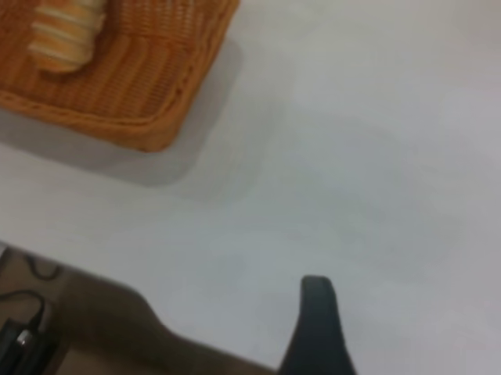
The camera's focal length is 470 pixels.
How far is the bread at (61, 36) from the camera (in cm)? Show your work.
Real span ~ 5.9 cm
Edge pixels: (34, 36), (96, 36)
Span in the image = 96 - 34 = 62 px
Distance = focal length * real span / span in the image = 470 * 5.9 / 62 = 44.7 cm
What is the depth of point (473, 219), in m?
0.442
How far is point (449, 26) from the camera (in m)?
0.547
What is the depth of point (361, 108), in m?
0.496
